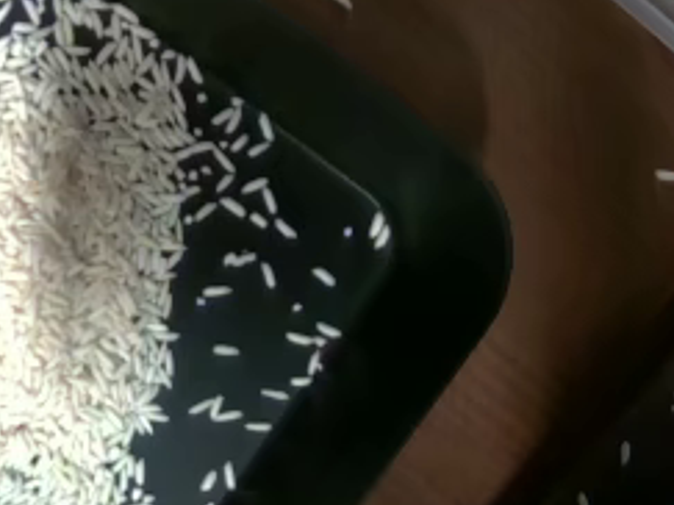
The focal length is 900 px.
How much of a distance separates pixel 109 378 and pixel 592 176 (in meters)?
0.130

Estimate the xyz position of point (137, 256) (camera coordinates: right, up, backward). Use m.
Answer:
(-0.047, -0.001, -0.209)

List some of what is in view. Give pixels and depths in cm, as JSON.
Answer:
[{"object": "flat black tray", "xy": [420, 326], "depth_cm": 22.1}]

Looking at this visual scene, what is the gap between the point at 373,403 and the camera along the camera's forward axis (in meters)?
0.217

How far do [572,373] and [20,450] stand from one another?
14.2 cm

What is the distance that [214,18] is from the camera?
0.202 meters

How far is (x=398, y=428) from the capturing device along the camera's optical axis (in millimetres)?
203

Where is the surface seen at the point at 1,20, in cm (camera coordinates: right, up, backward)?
(-7.5, 5.3, -19.6)

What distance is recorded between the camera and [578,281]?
0.247 m

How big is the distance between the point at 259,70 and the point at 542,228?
83 mm

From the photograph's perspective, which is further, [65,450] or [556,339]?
[556,339]

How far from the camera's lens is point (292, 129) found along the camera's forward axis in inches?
8.58

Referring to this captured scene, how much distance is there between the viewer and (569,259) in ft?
0.806

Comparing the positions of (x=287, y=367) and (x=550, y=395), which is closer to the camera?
(x=287, y=367)

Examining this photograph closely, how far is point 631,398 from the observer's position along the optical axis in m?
0.254

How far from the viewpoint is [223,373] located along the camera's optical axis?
21.8cm

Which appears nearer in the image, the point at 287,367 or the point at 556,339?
the point at 287,367

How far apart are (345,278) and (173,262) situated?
0.043 m
